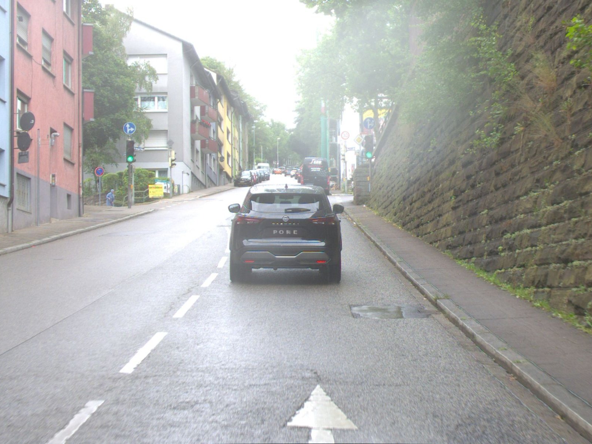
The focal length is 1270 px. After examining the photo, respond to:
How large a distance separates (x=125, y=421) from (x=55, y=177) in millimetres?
36350

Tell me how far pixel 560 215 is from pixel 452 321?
1989 mm

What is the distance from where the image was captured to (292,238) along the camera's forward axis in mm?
19697

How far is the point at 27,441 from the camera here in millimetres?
7901

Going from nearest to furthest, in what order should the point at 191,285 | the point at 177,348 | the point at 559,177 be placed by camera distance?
the point at 177,348, the point at 559,177, the point at 191,285

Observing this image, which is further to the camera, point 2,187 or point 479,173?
point 2,187

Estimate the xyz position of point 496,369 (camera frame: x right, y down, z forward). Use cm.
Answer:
(179, 130, 1127)

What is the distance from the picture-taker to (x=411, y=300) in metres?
17.9

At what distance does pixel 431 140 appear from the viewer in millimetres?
36389

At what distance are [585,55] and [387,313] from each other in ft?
13.7

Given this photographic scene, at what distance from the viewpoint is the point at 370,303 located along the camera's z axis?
57.0ft

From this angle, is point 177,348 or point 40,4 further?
point 40,4

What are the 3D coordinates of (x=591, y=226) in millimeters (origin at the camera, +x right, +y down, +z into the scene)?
(3318, 54, 14181)

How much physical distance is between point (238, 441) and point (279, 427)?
444 millimetres

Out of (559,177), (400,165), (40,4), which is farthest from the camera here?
(400,165)

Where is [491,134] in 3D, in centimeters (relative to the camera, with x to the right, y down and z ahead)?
(328, -147, 2126)

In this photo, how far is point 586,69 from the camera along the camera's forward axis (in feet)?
47.1

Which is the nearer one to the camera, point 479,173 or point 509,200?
point 509,200

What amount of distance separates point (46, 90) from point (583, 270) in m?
31.2

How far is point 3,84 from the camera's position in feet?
124

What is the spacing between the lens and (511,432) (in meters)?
8.27

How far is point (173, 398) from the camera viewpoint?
9.54 m

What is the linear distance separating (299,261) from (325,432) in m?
11.4
